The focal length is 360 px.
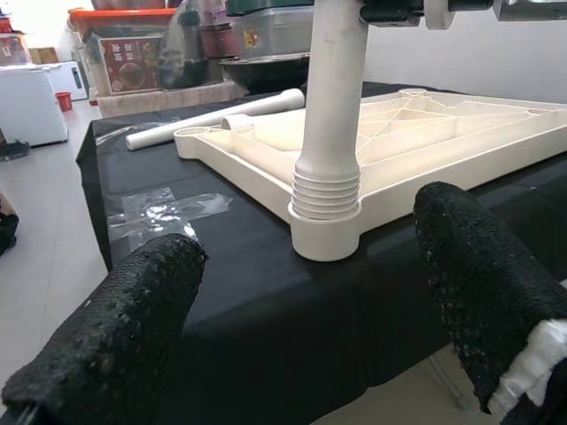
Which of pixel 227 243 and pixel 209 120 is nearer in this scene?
pixel 227 243

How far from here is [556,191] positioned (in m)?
0.355

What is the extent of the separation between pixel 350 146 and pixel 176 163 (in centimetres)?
35.1

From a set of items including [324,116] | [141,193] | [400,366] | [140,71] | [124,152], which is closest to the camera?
[324,116]

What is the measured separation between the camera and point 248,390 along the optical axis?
0.240 m

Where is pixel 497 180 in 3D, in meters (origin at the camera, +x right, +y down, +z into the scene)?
(0.230, -0.032, 0.384)

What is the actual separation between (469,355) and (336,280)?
0.194m

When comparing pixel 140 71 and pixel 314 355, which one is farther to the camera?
pixel 140 71

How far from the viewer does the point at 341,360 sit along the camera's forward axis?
0.269m

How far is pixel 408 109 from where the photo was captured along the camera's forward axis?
63.7 cm

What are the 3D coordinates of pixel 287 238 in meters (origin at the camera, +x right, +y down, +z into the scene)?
(0.003, 0.025, 0.314)

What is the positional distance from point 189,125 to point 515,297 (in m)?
0.649

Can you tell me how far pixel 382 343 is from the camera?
0.283 meters

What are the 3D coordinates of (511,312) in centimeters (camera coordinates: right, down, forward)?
(3.9, 1.7, 6.1)

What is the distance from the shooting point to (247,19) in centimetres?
120.6

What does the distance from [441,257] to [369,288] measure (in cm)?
19.7

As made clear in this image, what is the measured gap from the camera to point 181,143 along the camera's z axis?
1.737 ft

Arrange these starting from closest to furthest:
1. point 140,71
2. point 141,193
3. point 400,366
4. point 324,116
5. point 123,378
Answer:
point 123,378 → point 324,116 → point 400,366 → point 141,193 → point 140,71

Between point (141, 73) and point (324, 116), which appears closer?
point (324, 116)

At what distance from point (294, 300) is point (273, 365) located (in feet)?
0.152

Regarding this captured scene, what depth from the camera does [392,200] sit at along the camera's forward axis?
11.93 inches

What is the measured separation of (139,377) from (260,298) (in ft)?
0.606

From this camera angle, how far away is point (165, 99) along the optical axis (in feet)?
4.517
